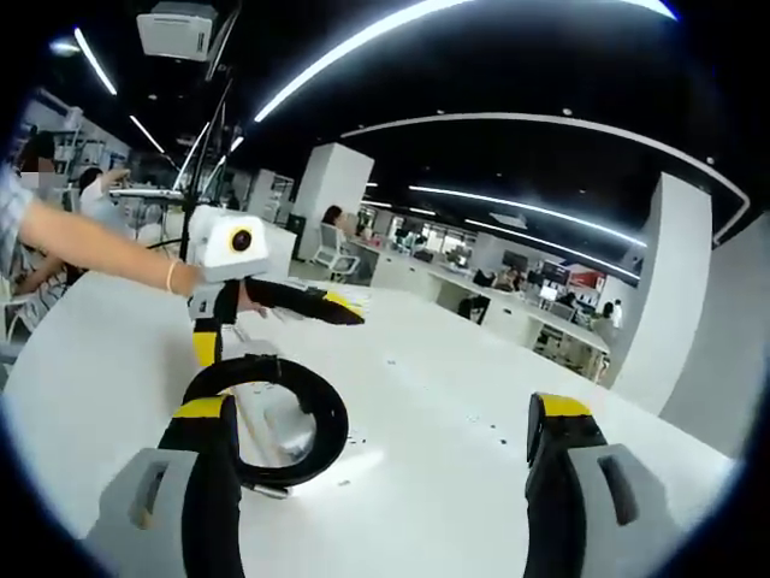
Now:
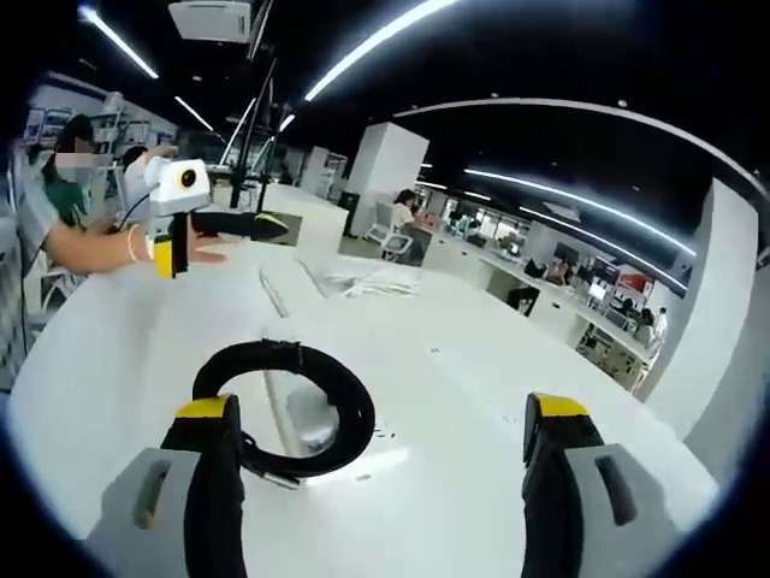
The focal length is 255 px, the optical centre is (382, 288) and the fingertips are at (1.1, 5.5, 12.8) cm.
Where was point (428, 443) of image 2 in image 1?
[400, 447]
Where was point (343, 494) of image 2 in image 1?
[327, 501]
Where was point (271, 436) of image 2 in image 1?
[250, 449]
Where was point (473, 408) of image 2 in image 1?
[439, 414]
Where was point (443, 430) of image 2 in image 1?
[413, 434]
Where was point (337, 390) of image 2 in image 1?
[313, 398]
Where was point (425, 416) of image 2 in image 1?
[393, 422]
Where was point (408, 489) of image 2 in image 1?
[388, 490]
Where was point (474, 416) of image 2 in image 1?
[442, 420]
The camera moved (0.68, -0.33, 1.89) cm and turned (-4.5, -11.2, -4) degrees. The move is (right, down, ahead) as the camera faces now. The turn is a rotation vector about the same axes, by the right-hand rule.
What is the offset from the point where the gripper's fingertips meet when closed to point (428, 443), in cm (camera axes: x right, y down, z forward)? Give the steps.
Match in image 1: (400, 447)
Lens distortion: noticeable, but triangulation still works here
Corrected for the turn = (400, 447) rotated by (4.5, 11.2, 4) degrees = (439, 427)
Disparity in y = 427 - 443 = -16 px
Pixels from centre = 427 - 288 = 139 px
Depth = (focal length · move down - pixels from centre · move ahead) / disparity = (255 · (-0.33) - 139 · 1.89) / (-16) = (-84.15 - 262.71) / (-16) = -346.86 / (-16) = 21.7 cm
Right of the camera ≈ 4.7 cm
Down from the camera ≈ 15.5 cm
From the fingertips = (right, down, depth) - fingertips = (4.7, 15.5, 21.7) - (1.1, 5.5, 12.8) = (3.6, 10.0, 8.9) cm
Between the fingers? no
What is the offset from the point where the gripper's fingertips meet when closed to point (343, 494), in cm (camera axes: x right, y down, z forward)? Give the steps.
Match in image 1: (327, 501)
Lens distortion: too large to triangulate
Depth ≈ 14.7 cm
Right of the camera ≈ -3.0 cm
Down from the camera ≈ 15.8 cm
From the fingertips = (right, down, depth) - fingertips = (-3.0, 15.8, 14.7) - (1.1, 5.5, 12.8) = (-4.1, 10.3, 1.9) cm
Between the fingers? no
